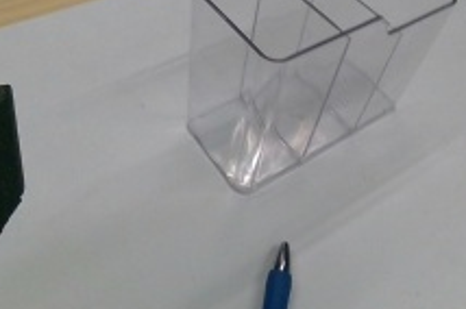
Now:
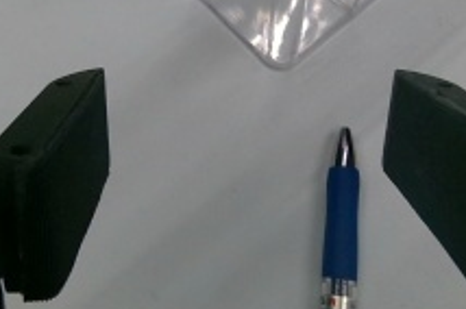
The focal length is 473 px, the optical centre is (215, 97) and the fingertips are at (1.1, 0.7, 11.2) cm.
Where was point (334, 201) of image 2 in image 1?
[269, 297]
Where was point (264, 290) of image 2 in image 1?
out of view
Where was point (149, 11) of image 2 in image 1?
[148, 135]
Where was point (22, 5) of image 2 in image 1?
[50, 114]
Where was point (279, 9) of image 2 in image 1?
[247, 149]
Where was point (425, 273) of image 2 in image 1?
out of view
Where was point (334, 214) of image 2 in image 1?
[269, 307]
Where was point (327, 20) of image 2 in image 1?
[281, 163]
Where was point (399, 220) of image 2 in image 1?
out of view
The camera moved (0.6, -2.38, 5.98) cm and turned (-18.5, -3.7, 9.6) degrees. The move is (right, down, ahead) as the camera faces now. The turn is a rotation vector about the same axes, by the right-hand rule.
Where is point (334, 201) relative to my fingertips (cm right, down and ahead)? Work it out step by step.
Same point in image 1: (269, 297)
Lens distortion: small
Without the rotation = (269, 297) rotated by (18.5, 3.7, -9.6) degrees = (314, 122)
Shift in y = 122 − 201 = -79 px
Pixels from centre = 122 − 97 = 25 px
Depth = (focal length × move down − pixels from centre × move ahead) / shift = (473 × (-2.38) − 25 × 5.98) / (-79) = (-1125.74 − 149.5) / (-79) = -1275.24 / (-79) = 16.1 cm
Right of the camera = (x − centre x) × depth / focal length = (334 − 215) × 16.1 / 473 = 4.1 cm
Down from the camera = (y − centre y) × depth / focal length = (201 − 97) × 16.1 / 473 = 3.5 cm
From the fingertips = (right, down, depth) − fingertips = (4.1, 3.5, 16.1) − (1.1, 0.7, 11.2) = (3.0, 2.8, 4.9) cm
Would closing now pinch that exact spot? no
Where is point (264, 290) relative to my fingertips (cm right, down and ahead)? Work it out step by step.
Same point in image 1: out of view, so can't triangulate
Depth ≈ 15.9 cm
Right of the camera = (x − centre x) × depth / focal length = (264 − 215) × 15.9 / 473 = 1.6 cm
Down from the camera = (y − centre y) × depth / focal length = (290 − 97) × 15.9 / 473 = 6.5 cm
From the fingertips = (right, down, depth) − fingertips = (1.6, 6.5, 15.9) − (1.1, 0.7, 11.2) = (0.5, 5.8, 4.7) cm
Would closing now pinch that exact spot? no
